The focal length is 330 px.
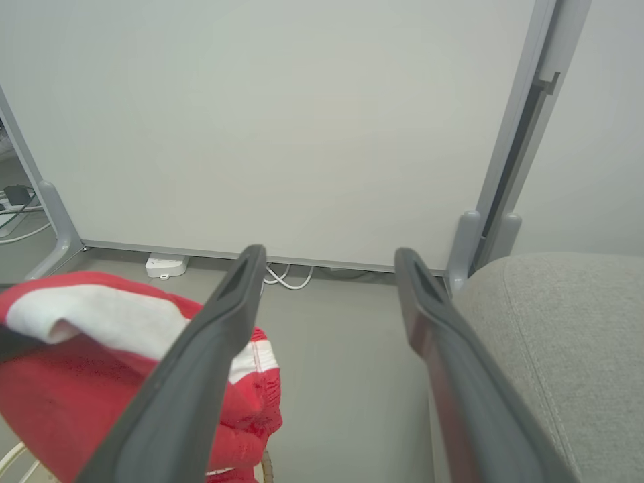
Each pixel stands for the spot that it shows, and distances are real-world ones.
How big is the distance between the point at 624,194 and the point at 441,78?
0.414 meters

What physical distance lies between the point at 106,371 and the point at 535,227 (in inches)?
29.16

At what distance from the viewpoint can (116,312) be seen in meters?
0.129

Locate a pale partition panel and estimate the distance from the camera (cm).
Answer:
(255, 121), 60.4 cm

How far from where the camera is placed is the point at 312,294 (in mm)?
794

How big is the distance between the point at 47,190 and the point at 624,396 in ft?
3.412

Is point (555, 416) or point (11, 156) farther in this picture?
point (11, 156)

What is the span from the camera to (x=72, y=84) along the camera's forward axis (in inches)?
24.09

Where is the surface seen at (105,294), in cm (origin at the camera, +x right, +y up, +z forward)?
(-8.6, -2.1, 13.1)

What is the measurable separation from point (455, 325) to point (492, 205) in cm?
65.7

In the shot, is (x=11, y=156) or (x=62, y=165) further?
(x=11, y=156)

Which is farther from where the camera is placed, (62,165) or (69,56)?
(62,165)

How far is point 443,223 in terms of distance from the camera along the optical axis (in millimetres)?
674

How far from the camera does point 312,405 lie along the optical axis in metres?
0.576

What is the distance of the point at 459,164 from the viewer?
596mm

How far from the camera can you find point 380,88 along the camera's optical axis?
54.1 cm

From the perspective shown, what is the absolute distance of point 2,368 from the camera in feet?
0.403

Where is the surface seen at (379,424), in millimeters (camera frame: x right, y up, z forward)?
(96, -310, 548)
